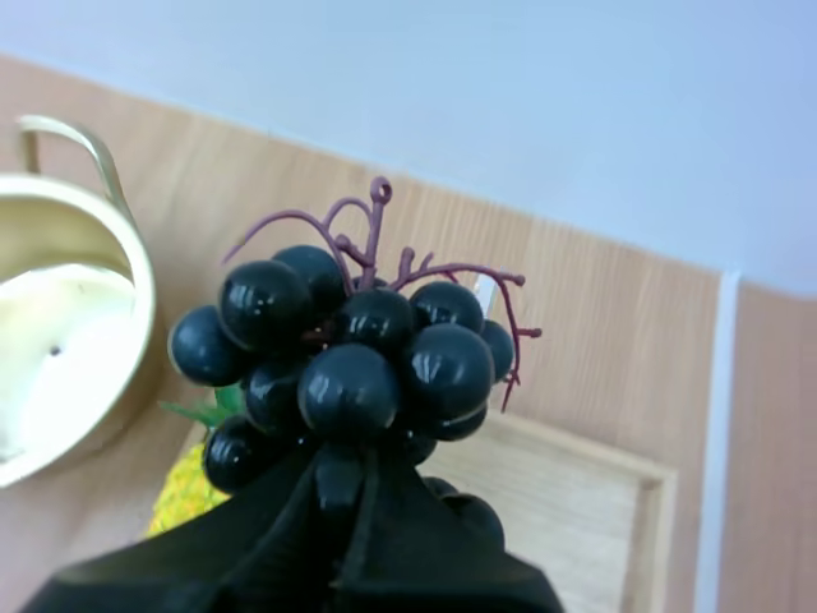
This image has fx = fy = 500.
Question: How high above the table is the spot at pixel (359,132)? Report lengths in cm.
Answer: 3.1cm

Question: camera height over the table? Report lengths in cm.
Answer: 30.1cm

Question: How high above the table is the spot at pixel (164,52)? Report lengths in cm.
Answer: 5.4cm

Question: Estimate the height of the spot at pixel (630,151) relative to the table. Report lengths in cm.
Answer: 8.3cm

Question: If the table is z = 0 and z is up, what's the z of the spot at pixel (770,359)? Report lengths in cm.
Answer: 0.0cm

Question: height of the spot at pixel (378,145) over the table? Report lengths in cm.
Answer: 2.4cm

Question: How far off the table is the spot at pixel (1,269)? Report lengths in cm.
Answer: 2.8cm

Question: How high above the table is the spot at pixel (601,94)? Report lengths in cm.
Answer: 11.4cm

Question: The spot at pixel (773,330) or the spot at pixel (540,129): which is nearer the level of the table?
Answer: the spot at pixel (773,330)

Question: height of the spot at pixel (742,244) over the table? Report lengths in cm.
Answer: 3.2cm

